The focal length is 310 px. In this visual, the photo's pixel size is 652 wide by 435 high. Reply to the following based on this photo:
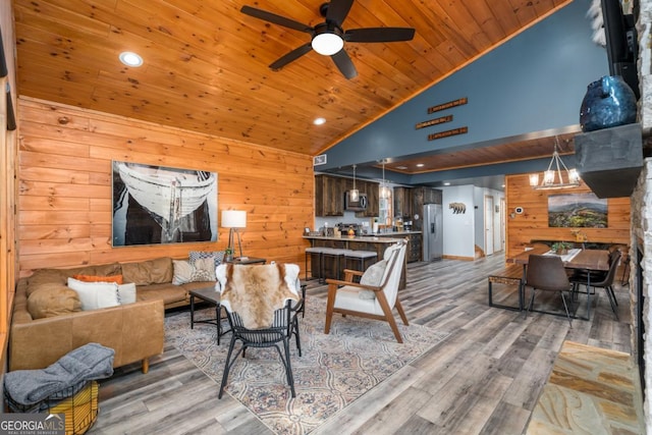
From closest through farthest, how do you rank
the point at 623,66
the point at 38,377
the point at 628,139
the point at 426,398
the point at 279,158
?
the point at 628,139
the point at 623,66
the point at 38,377
the point at 426,398
the point at 279,158

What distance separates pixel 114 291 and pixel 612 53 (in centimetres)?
352

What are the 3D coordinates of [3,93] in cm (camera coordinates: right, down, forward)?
(-167, -64, 159)

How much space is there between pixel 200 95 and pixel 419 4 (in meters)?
2.76

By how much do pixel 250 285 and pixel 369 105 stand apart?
11.8 feet

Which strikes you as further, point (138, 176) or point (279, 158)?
point (279, 158)

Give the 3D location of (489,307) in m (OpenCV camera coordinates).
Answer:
(2.34, 1.28, 4.38)

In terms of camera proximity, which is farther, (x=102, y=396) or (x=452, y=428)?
(x=102, y=396)

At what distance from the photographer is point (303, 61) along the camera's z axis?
3.63 metres

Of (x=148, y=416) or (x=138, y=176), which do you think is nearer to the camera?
(x=148, y=416)

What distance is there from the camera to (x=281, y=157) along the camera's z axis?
589cm

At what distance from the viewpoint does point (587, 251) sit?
5328 millimetres

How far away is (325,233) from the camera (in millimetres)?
6402

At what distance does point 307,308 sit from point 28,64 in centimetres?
409

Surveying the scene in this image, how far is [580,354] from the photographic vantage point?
1.88 metres

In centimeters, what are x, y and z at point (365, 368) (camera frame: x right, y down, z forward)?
(34, 129, 262)

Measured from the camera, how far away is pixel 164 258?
4.27m

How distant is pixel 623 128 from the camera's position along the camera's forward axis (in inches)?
39.6

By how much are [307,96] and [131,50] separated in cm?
213

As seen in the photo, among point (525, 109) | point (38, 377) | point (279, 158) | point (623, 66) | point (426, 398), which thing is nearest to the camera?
point (623, 66)

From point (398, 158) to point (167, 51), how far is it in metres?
3.48

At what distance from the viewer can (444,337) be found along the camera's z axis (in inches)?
128

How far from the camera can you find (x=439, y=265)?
838cm
